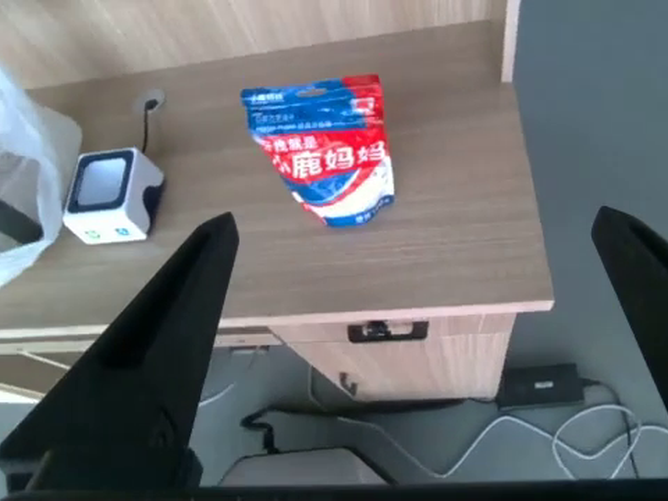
Query: In the real world, how wide is the pouch?
Result: I'd put it at 13.0 cm.
Query: The pouch is how far from the camera?
Result: About 48.7 cm.
